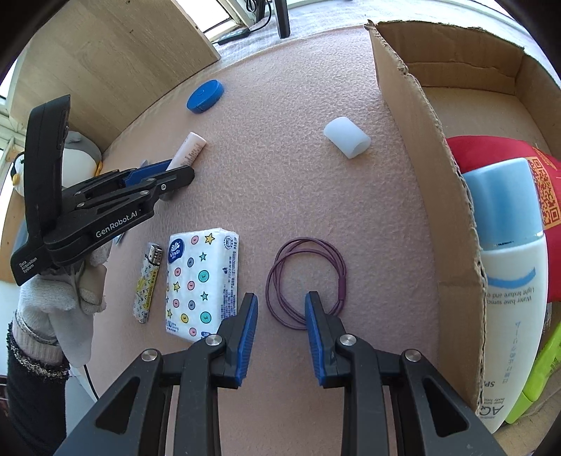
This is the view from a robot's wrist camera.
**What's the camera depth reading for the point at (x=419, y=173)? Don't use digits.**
ten centimetres

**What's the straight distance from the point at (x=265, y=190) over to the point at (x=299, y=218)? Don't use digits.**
four centimetres

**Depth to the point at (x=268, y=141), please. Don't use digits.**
sixteen centimetres

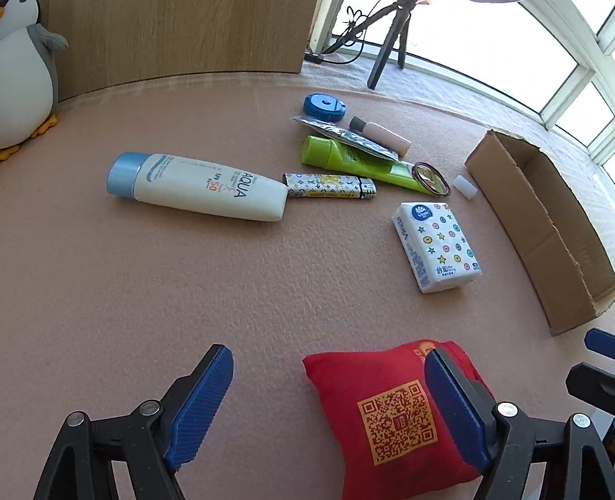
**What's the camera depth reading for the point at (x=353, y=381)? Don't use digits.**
fourteen centimetres

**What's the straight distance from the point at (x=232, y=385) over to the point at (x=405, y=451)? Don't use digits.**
ten centimetres

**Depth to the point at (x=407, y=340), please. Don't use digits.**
nineteen centimetres

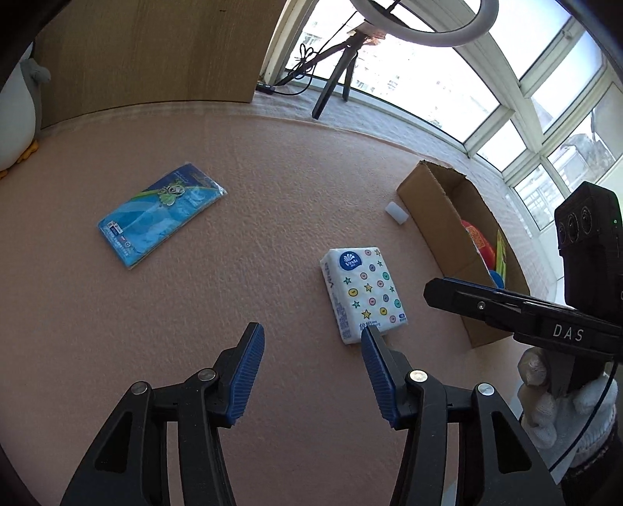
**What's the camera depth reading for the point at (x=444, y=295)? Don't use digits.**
thirteen centimetres

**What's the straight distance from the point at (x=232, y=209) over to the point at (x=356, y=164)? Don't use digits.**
twenty-one centimetres

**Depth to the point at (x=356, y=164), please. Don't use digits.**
thirty-two centimetres

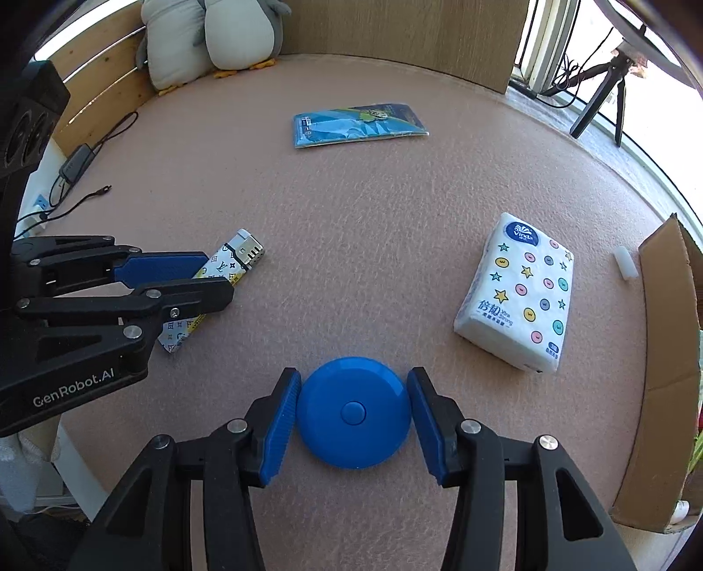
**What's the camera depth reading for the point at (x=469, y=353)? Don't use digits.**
thirteen centimetres

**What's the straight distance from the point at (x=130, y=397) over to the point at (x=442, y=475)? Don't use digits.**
eighteen centimetres

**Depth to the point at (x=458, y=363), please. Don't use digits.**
thirteen centimetres

